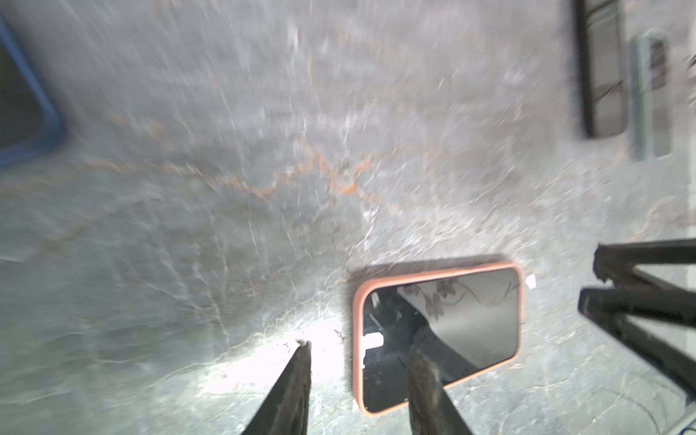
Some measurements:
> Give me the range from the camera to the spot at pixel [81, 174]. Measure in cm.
10.6
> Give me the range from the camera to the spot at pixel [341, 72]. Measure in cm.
14.9
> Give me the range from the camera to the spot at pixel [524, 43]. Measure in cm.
21.6
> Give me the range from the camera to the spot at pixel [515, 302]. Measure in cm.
19.8
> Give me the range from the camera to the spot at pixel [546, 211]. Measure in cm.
22.9
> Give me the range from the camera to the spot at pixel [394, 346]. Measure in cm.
15.3
